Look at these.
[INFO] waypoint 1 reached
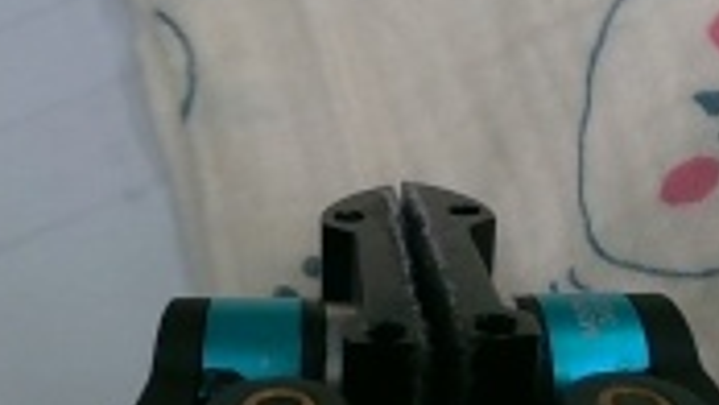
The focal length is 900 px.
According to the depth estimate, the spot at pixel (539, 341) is 7.5cm from the camera.
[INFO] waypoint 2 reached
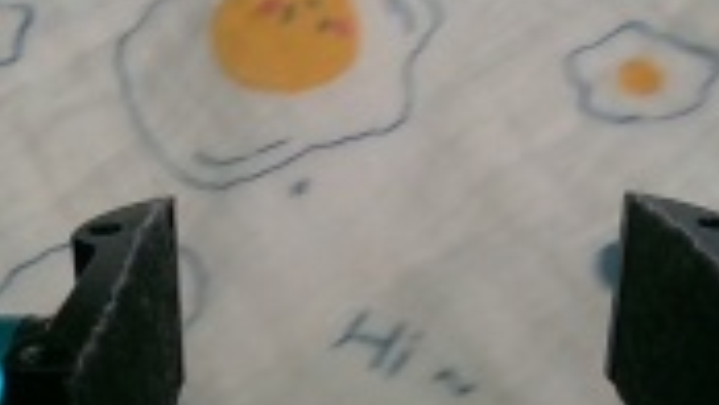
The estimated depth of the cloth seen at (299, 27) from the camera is 20.7cm.
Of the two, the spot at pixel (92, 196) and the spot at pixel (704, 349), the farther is the spot at pixel (92, 196).
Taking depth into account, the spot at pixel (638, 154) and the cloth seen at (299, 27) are 8.0cm apart.
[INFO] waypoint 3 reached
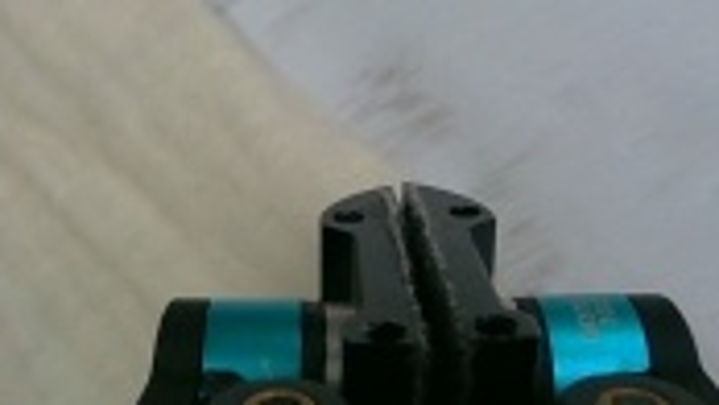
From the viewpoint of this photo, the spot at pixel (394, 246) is 9.7cm away.
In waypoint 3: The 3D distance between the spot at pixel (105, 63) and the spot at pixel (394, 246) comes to 7.7cm.
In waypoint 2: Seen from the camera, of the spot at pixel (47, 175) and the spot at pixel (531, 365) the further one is the spot at pixel (47, 175).
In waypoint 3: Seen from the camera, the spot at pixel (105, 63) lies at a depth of 15.1cm.
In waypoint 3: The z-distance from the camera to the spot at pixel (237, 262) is 13.4cm.
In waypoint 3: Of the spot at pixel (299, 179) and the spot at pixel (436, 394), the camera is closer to the spot at pixel (436, 394).
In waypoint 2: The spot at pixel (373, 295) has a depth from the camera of 16.5cm.
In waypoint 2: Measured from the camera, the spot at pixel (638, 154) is 18.1cm away.
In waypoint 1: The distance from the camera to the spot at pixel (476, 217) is 9.4cm.
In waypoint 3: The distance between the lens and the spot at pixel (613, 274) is 12.9cm.
